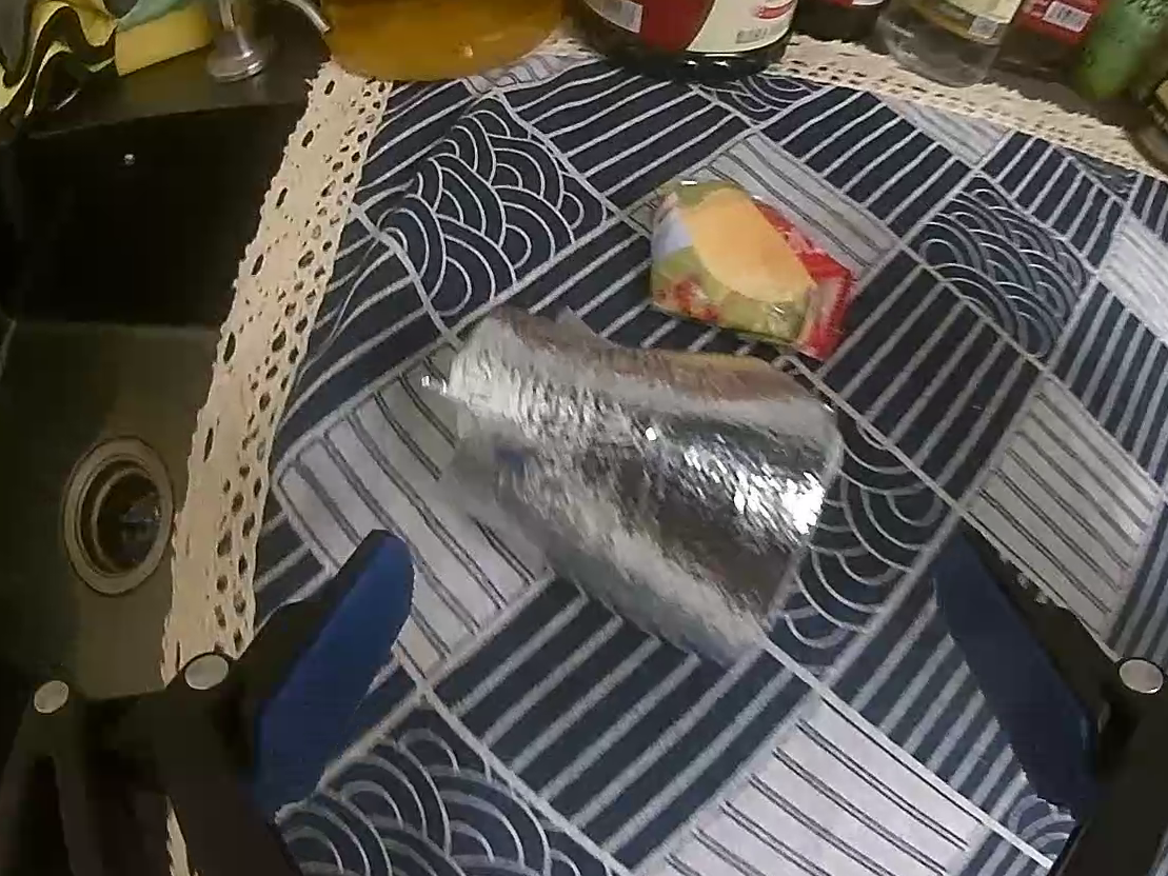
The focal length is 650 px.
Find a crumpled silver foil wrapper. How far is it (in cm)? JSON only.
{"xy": [644, 477], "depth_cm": 12.9}
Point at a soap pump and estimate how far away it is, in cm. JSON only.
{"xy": [238, 13], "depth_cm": 21.1}
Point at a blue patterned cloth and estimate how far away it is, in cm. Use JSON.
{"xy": [780, 813], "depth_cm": 14.2}
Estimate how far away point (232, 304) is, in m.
0.179
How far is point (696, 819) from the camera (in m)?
0.139
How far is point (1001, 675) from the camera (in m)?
0.081
